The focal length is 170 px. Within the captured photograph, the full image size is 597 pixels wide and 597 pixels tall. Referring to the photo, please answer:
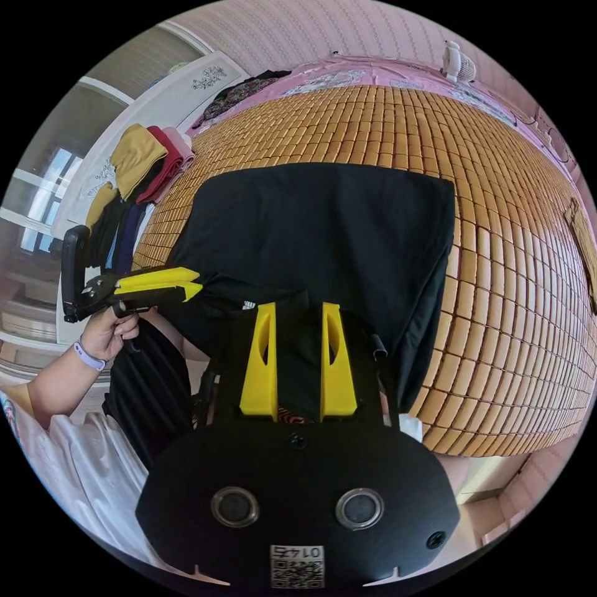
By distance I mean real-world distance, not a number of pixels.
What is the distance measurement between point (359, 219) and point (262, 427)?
9.01 inches

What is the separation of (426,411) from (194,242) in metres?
0.480

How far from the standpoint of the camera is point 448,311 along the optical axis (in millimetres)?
152

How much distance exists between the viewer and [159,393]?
0.833ft

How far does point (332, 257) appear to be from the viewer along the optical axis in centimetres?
20.7

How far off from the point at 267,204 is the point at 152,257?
0.426 metres

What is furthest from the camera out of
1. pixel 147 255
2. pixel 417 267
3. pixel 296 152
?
pixel 147 255

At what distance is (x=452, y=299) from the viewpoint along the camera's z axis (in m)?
0.149

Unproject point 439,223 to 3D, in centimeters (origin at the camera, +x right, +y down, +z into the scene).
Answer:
(16.0, -9.3, 14.8)

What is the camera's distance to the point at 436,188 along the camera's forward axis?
0.148m

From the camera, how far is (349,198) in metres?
0.204

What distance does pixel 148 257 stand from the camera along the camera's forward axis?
42.1 cm

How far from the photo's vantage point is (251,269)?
0.820 ft

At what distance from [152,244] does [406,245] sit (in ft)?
2.193

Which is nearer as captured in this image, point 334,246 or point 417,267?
point 417,267

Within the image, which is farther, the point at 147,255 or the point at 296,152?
the point at 147,255

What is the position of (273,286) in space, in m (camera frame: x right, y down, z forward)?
(-0.035, -0.025, 0.230)

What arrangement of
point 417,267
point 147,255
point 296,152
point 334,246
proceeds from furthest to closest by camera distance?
point 147,255, point 296,152, point 334,246, point 417,267

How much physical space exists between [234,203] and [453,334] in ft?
1.322

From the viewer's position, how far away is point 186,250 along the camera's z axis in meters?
0.320

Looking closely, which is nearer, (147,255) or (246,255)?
(246,255)

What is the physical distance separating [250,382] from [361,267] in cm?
17.1

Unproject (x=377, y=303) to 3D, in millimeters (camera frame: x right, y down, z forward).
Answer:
(84, -1, 179)
